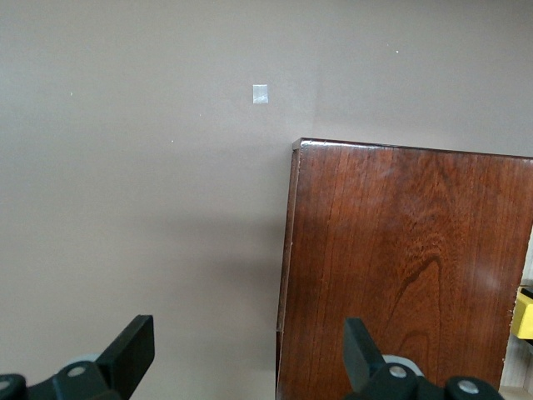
Q: Give the along-axis distance from the fingertip plane to the yellow block @ (519, 329). I need it in cm.
A: 22.9
Q: How far should the hand move laterally to line up with the yellow block @ (519, 329) in cm?
A: right: 32.4
Q: Does the robot need to move its hand up or down, as its camera sees things, to point at the yellow block @ (519, 329)?
A: down
